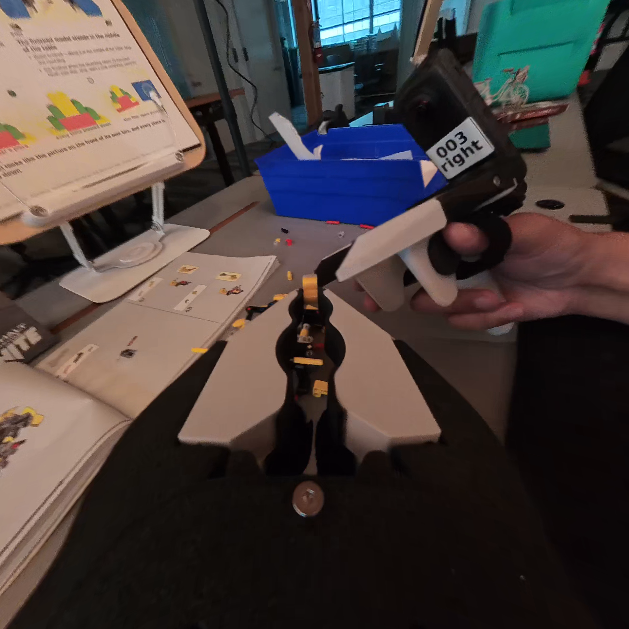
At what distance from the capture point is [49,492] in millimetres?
190

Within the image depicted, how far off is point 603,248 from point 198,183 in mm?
3742

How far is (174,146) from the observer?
0.400 meters

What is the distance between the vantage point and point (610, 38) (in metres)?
2.931

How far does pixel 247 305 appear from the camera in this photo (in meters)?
0.335

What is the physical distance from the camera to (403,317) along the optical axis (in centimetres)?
27.9

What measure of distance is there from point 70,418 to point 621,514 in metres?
0.380

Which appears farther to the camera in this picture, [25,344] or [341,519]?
[25,344]

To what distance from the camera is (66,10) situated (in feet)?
1.049

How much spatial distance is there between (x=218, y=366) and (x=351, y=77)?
596.9cm

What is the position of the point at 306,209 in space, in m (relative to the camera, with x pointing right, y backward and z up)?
(-0.014, -0.474, 0.188)

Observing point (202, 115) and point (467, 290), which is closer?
point (467, 290)

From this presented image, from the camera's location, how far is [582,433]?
16.1 cm

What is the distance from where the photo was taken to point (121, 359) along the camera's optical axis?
0.949ft

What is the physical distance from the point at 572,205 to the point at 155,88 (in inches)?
25.07

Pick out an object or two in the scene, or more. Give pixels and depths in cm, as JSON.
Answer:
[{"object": "instruction board", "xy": [78, 102], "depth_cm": 32.6}]

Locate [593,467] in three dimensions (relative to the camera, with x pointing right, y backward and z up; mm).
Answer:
(157, -148, -86)

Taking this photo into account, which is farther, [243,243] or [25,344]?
[243,243]
